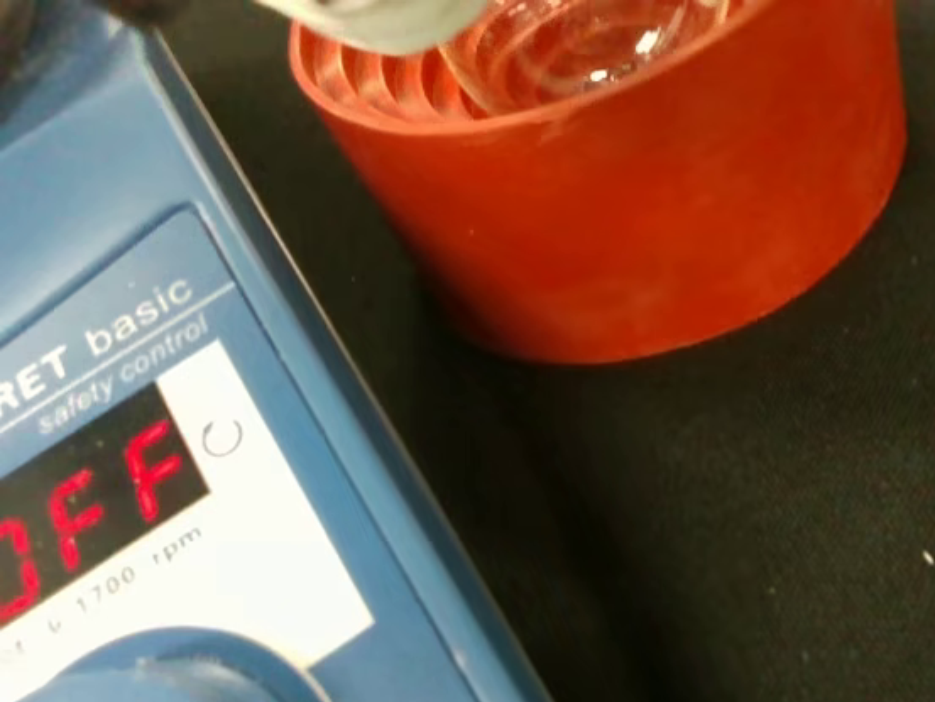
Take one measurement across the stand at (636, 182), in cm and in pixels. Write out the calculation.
Physical size: about 8.4 cm
Opposite edges: (371, 190), (896, 176)
Size in the image = sqrt((896 - 371)^2 + (190 - 176)^2) = 525 px
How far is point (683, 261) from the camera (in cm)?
15.1
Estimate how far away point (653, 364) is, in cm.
16.5
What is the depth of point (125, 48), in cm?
15.6
